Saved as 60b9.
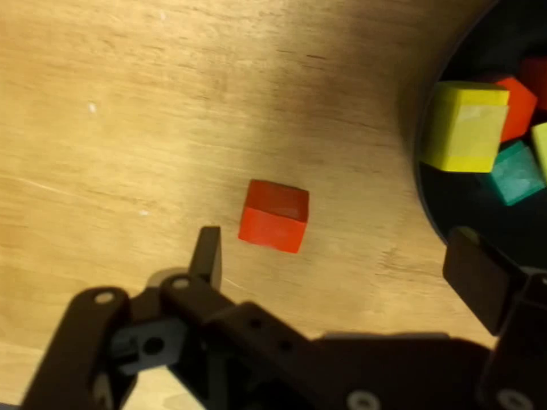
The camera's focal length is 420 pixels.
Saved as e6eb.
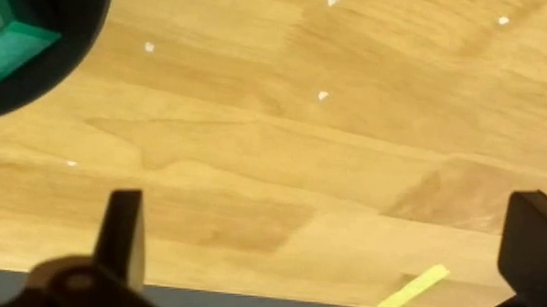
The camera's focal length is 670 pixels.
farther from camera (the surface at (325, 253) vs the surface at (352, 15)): the surface at (325, 253)
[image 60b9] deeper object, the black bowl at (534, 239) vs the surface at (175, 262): the surface at (175, 262)
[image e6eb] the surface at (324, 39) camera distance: 34.8 centimeters
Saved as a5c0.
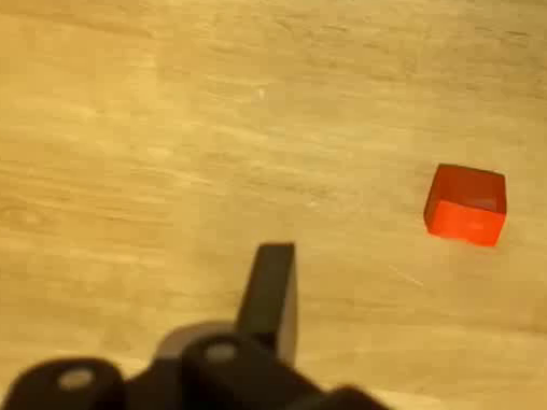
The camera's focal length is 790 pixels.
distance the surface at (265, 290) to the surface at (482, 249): 37.2 centimeters
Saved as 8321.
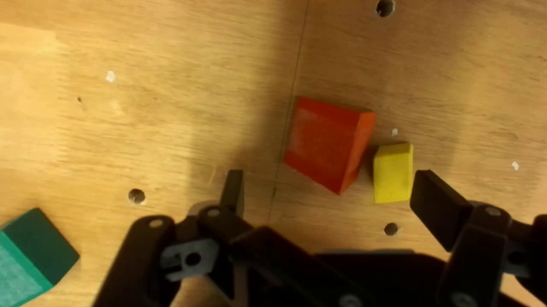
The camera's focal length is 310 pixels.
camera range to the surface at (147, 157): 17.9 centimeters
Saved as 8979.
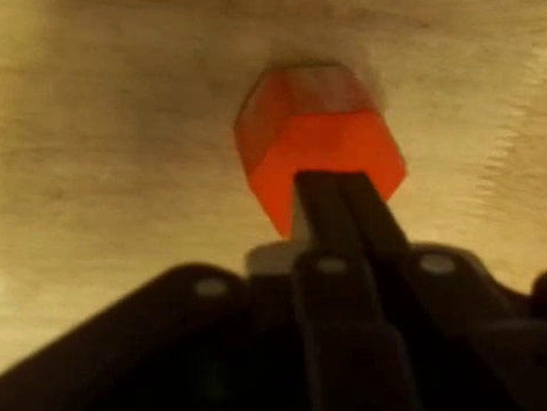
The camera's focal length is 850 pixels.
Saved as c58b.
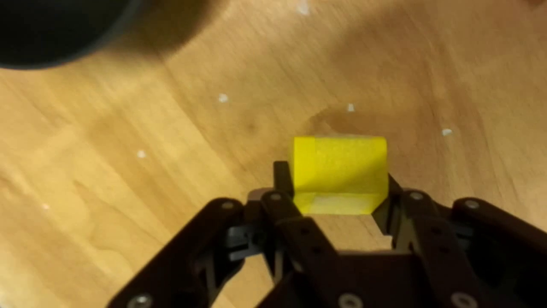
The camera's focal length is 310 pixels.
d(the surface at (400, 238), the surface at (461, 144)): 10.6 centimeters
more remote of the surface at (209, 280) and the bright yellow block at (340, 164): the bright yellow block at (340, 164)
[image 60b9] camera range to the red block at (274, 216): 25.8 centimeters
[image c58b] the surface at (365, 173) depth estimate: 13.9 centimeters
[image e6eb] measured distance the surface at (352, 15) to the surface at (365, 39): 2.1 centimeters
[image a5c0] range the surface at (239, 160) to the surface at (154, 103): 5.7 centimeters
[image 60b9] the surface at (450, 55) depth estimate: 19.0 centimeters
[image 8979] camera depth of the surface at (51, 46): 20.5 centimeters
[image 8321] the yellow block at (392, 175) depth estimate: 17.1 centimeters
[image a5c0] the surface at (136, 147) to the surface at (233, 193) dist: 6.2 centimeters
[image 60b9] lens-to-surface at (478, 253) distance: 13.9 centimeters
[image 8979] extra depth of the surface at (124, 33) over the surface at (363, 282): 8.3 centimeters
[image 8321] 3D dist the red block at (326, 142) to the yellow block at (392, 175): 4.5 centimeters
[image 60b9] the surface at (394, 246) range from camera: 30.1 centimeters
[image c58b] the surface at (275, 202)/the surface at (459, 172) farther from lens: the surface at (459, 172)
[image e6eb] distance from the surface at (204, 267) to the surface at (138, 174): 14.8 centimeters
